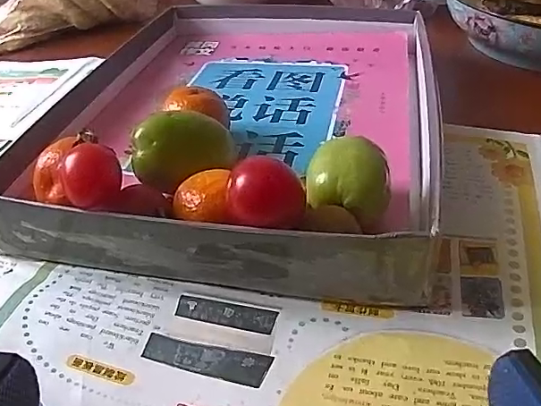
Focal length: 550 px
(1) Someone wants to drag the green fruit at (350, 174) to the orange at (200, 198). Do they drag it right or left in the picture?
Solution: left
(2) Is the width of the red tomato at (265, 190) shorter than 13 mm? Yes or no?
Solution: no
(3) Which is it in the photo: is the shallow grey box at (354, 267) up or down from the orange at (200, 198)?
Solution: down
